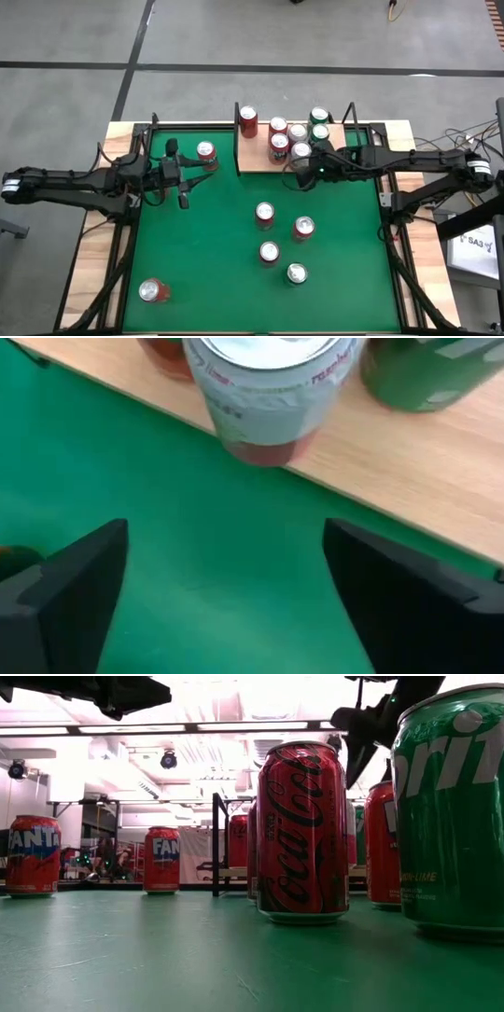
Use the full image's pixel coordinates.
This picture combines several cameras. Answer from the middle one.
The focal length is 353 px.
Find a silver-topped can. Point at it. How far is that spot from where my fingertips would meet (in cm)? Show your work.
Where the fingertips would meet: pixel (235, 537), depth: about 10.9 cm
Silver-topped can: pixel (273, 364), depth: about 11.1 cm
Ahead = object depth - fingertip depth = 11.1 - 10.9 = 0.2 cm
Right of the fingertips: about 1.2 cm
Down from the fingertips: about -5.4 cm
Distance = sqrt(ahead^2 + right^2 + down^2) = sqrt(0.2^2 + 1.2^2 + (-5.4)^2) = 5.5 cm
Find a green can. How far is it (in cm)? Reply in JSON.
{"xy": [448, 343], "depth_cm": 14.0}
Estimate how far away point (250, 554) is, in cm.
26.1
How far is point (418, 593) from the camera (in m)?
0.07
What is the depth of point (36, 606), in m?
0.06
